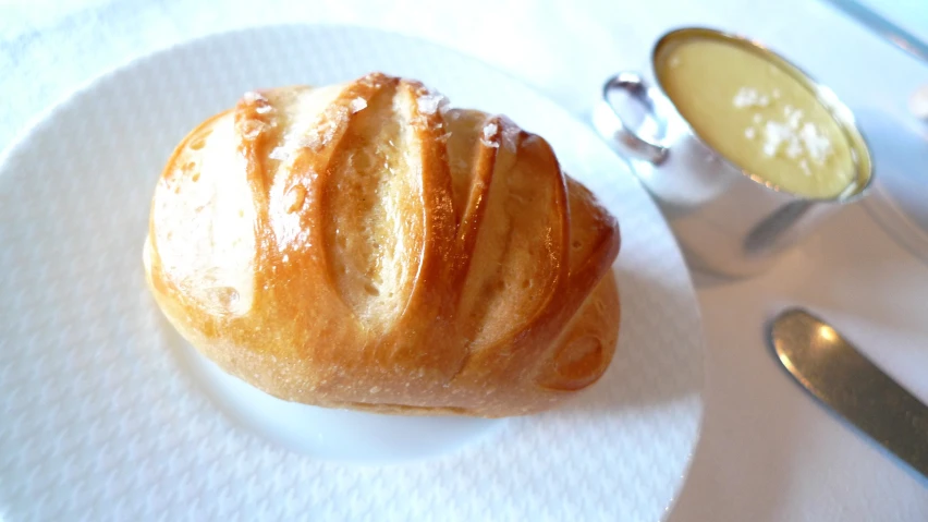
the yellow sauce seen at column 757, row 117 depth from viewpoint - 18 centimeters
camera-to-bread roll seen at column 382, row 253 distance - 12 centimeters
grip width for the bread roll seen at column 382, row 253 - 6 centimeters
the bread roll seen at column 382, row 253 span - 9 centimeters
